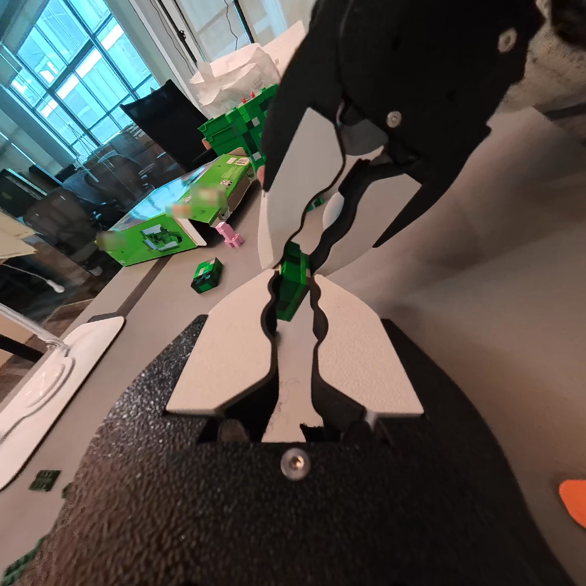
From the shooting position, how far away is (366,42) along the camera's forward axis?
0.089m

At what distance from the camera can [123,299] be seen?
0.451 m

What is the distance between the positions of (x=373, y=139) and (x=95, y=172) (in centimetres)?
418.7

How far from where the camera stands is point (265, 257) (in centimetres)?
15.1

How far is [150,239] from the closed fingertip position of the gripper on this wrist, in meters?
0.432

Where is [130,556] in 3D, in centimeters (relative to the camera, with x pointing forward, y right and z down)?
(3.8, -2.5, 4.1)

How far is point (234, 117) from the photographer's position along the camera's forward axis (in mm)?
283

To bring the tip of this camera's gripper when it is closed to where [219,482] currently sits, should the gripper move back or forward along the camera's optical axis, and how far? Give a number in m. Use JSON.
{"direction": "back", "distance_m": 0.097}

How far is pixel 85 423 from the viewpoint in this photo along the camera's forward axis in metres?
0.267

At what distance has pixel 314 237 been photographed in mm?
305

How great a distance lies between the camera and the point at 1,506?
0.241m

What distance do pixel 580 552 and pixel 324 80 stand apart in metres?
0.202

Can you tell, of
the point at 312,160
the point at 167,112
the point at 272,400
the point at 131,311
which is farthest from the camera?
the point at 167,112

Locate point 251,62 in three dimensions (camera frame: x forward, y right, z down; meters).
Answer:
(0.453, -0.077, -0.424)

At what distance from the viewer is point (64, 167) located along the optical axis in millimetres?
4229

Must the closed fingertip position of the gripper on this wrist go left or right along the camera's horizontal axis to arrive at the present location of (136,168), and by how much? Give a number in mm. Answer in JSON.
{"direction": "left", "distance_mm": 2065}

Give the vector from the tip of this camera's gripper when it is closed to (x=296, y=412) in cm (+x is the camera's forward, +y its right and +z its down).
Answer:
(2.8, 0.2, 9.3)

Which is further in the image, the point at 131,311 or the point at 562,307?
the point at 131,311

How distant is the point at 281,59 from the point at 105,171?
3.578m

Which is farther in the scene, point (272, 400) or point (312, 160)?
point (312, 160)

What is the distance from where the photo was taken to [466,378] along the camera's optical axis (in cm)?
14.1

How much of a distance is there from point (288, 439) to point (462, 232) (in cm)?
21.4

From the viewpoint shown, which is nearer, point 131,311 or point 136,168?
point 131,311

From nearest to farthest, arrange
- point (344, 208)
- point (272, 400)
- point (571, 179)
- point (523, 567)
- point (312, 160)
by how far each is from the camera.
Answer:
1. point (523, 567)
2. point (272, 400)
3. point (312, 160)
4. point (344, 208)
5. point (571, 179)

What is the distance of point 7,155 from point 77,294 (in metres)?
3.119

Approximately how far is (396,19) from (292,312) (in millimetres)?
130

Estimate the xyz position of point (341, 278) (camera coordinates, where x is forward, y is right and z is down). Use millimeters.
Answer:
(239, 47, -14)
